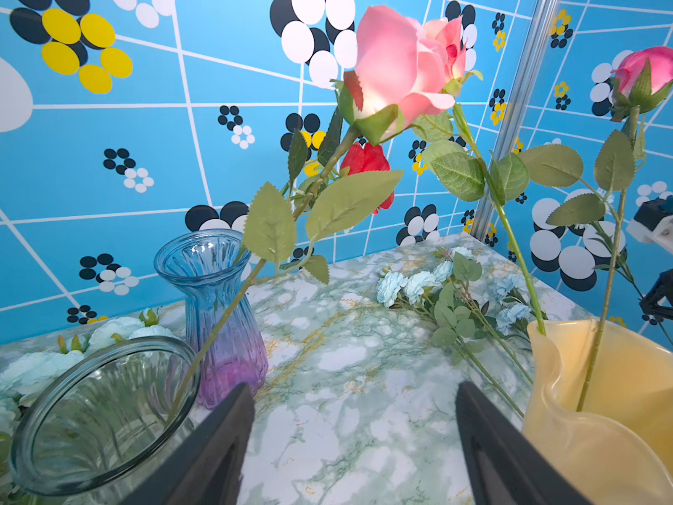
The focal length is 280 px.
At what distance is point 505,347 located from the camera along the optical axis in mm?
503

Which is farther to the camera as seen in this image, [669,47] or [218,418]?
[669,47]

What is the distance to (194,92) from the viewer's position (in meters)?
0.43

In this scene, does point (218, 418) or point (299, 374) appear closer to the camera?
point (218, 418)

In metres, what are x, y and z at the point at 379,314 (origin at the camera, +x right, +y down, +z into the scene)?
(0.091, 0.117, 0.581)

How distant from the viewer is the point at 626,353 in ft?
0.83

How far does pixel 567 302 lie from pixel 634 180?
277mm

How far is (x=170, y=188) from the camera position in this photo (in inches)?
18.97

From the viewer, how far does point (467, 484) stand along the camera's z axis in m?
0.35

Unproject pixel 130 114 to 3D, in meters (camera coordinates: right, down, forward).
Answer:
(-0.299, -0.188, 0.415)

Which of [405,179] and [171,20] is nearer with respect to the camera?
[171,20]

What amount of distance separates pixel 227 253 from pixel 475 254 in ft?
2.23

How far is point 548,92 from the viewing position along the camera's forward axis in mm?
649

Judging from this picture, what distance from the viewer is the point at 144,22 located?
375 mm

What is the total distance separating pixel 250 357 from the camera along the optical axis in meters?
0.40

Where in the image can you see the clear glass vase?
(103, 411)

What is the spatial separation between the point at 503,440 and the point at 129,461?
0.20m

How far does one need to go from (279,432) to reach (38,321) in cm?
44.1

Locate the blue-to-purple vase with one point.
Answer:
(216, 312)
